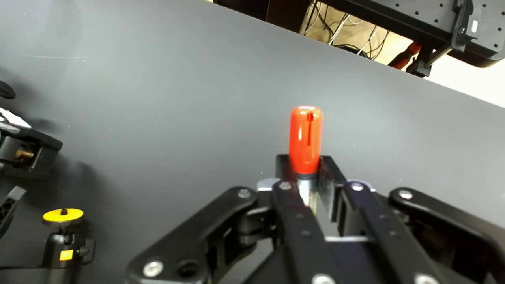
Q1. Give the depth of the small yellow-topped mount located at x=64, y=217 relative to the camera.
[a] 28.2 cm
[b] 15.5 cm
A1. [a]

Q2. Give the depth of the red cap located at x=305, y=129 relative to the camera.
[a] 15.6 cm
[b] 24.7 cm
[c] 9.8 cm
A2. [a]

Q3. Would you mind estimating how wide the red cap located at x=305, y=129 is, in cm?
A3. 1.7 cm

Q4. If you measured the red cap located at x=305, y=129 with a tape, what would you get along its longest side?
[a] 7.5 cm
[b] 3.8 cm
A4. [b]

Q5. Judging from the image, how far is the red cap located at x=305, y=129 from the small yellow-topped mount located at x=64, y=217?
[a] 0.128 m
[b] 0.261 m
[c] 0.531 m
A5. [b]

